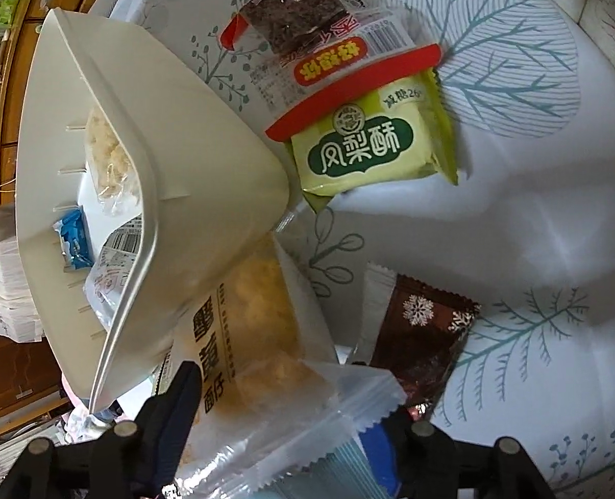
**Question:** Estimate the distance between the camera and the bin seen at 191,180.
**Answer:** About 91mm

**Question:** Estimate the camera's range to the yellow-green pineapple-cake packet seen at 374,145.
**Answer:** About 113mm

**Question:** please estimate depth for the brown snowflake packet seen at 420,338
**Answer:** About 123mm

**Question:** The surface at 461,313 or the surface at 308,232, which one's closer?
**Answer:** The surface at 461,313

**Question:** From where this photo was taken, how far away is the surface at 150,283?
**Answer:** About 101mm

**Question:** Tell me how far into the scene the red-edged brown-cake packet seen at 313,32 sits, measured from the camera.
**Answer:** About 111mm

**Question:** Guess how far the surface at 225,103 is from the lens.
**Answer:** About 165mm

